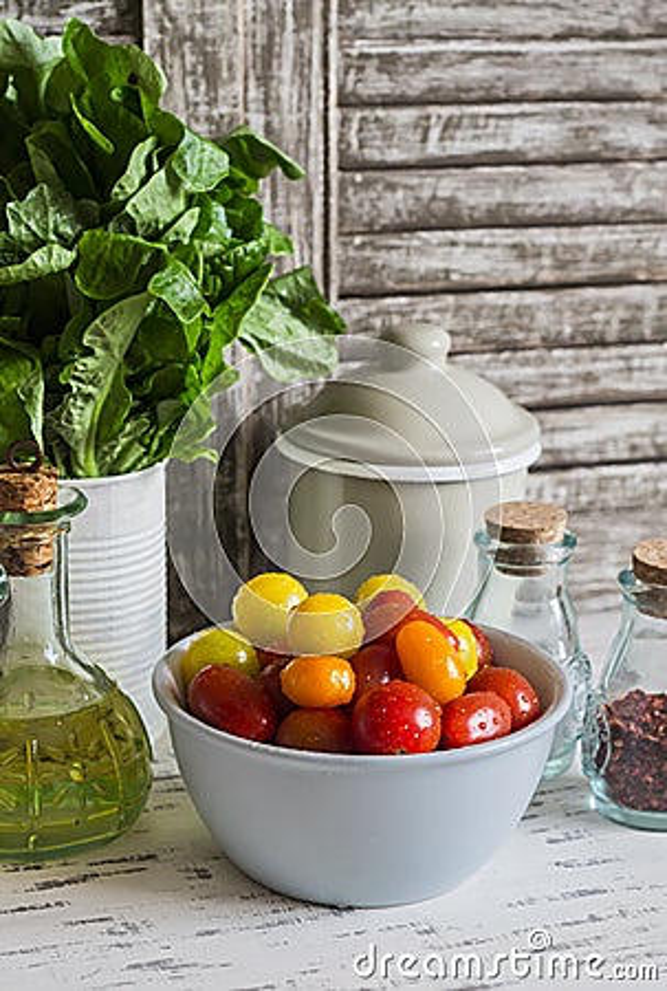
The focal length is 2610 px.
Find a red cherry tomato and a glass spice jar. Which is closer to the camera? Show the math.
Red cherry tomato: pixel (232, 703), depth ≈ 96.4 cm
Glass spice jar: pixel (536, 600), depth ≈ 109.6 cm
Compare the depths: 96.4 < 109.6
Answer: red cherry tomato
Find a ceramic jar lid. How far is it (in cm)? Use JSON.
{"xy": [412, 417], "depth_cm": 113.7}
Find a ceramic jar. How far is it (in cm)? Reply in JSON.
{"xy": [401, 467], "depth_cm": 112.1}
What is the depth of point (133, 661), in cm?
107.9
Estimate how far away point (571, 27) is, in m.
1.22
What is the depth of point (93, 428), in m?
1.05
